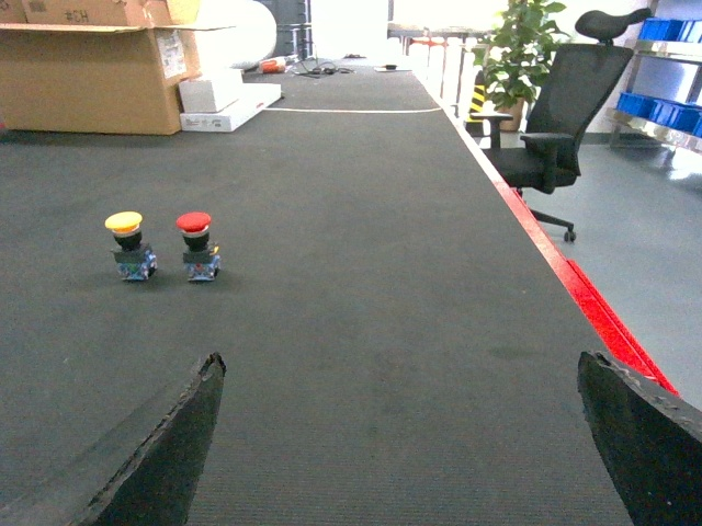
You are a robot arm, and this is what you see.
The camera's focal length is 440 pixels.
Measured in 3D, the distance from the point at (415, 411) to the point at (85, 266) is forty-six centimetres.
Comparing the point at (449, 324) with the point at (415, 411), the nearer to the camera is the point at (415, 411).
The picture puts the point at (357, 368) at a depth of forty-one centimetres.
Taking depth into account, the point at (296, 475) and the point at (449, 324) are twenty-three centimetres apart.
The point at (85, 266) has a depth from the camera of fifty-six centimetres.
